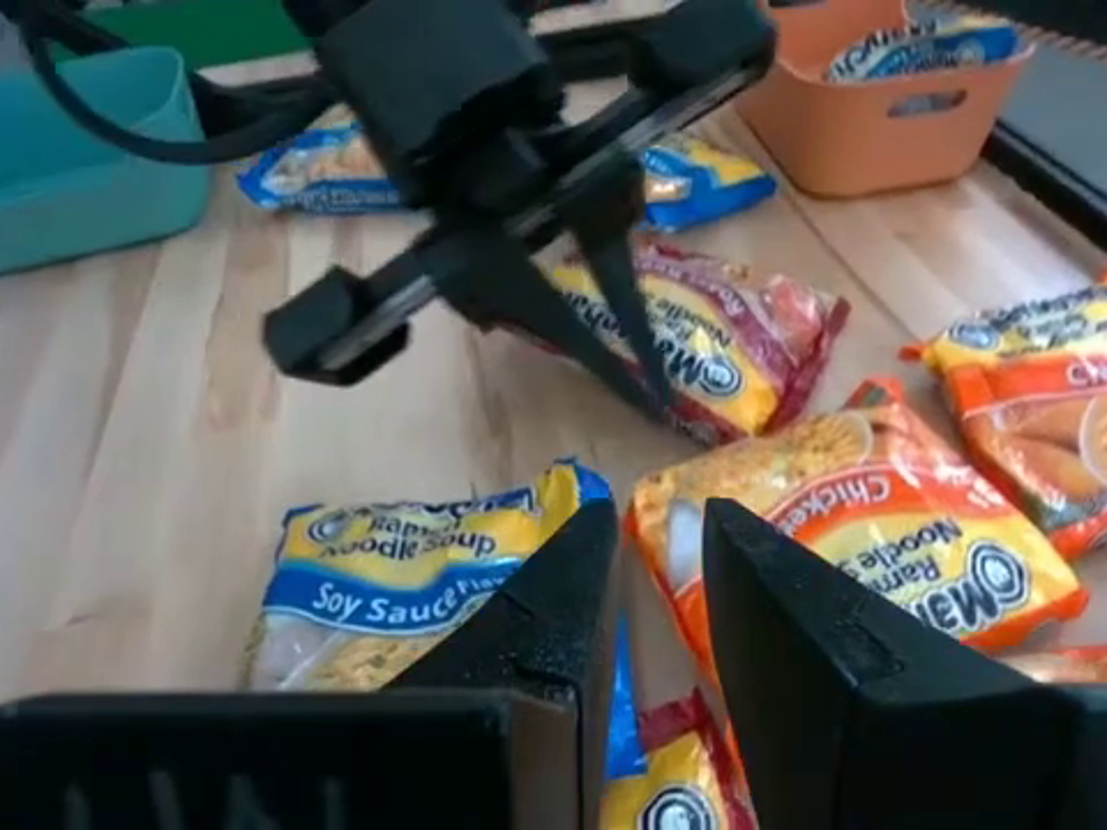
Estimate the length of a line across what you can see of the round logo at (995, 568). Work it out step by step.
Physical size ~ 2.2 cm
Edge pixels: (973, 546), (1023, 596)
Size in the image = sqrt((1023 - 973)**2 + (596 - 546)**2) = 71 px
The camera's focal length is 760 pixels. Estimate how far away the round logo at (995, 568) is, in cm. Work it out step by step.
Depth = focal length * physical size / size in the image = 760 * 2.2 / 71 = 23.5 cm
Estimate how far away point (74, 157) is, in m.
0.550
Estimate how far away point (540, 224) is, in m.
0.243
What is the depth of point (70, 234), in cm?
46.9
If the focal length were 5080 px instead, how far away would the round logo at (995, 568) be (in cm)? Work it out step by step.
Depth = focal length * physical size / size in the image = 5080 * 2.2 / 71 = 157.4 cm
